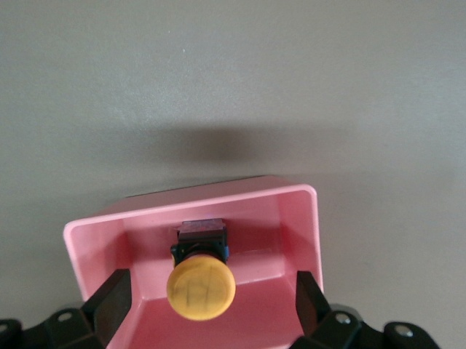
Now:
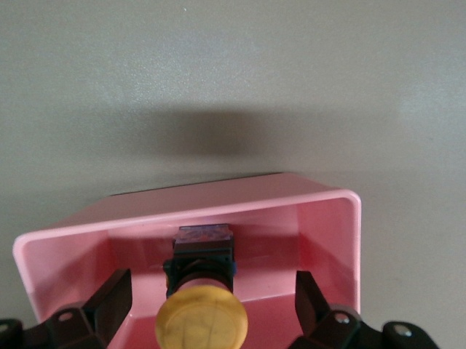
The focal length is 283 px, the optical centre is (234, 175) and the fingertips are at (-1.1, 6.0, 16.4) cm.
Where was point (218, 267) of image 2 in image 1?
[214, 248]
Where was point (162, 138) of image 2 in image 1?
[167, 150]
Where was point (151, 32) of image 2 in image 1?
[157, 68]
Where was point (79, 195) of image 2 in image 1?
[101, 198]
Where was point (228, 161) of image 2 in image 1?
[221, 167]
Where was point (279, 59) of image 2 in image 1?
[259, 85]
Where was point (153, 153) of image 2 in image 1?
[161, 162]
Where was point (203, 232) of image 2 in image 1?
[201, 225]
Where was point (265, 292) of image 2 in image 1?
[255, 276]
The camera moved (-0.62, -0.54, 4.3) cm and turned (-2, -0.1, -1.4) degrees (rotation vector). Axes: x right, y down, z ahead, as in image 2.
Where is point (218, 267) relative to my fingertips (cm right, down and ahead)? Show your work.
In image 1: (214, 248)
Lens distortion: small
Without the rotation = (214, 248) rotated by (2, 0.1, 1.4) degrees = (213, 237)
Shift in y = 237 − 267 = -30 px
Pixels from centre = 237 − 175 = 62 px
Depth = (focal length × move down − pixels from centre × move ahead) ÷ shift = (283 × (-0.54) − 62 × 4.3) ÷ (-30) = (-152.82 − 266.6) ÷ (-30) = -419.42 ÷ (-30) = 14.0 cm
Right of the camera = (x − centre x) × depth ÷ focal length = (218 − 234) × 14.0 ÷ 283 = -0.8 cm
Down from the camera = (y − centre y) × depth ÷ focal length = (267 − 175) × 14.0 ÷ 283 = 4.6 cm
Offset = (right, down, depth) − fingertips = (-0.8, 4.6, 14.0) − (-1.1, 6.0, 16.4) = (0.3, -1.4, -2.4) cm
Between the fingers? maybe
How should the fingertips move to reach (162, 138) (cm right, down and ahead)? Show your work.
In image 1: (167, 150)
Lens distortion: small
Without the rotation = (167, 150) rotated by (2, 0.1, 1.4) degrees = (168, 138)
Shift in x = 168 − 162 = 6 px, too small to triangulate
Depth by eye ≈ 17.3 cm
Right of the camera = (x − centre x) × depth ÷ focal length = (162 − 234) × 17.3 ÷ 283 = -4.4 cm
Down from the camera = (y − centre y) × depth ÷ focal length = (138 − 175) × 17.3 ÷ 283 = -2.3 cm
Offset = (right, down, depth) − fingertips = (-4.4, -2.3, 17.3) − (-1.1, 6.0, 16.4) = (-3.3, -8.3, 0.9) cm
Between the fingers? no
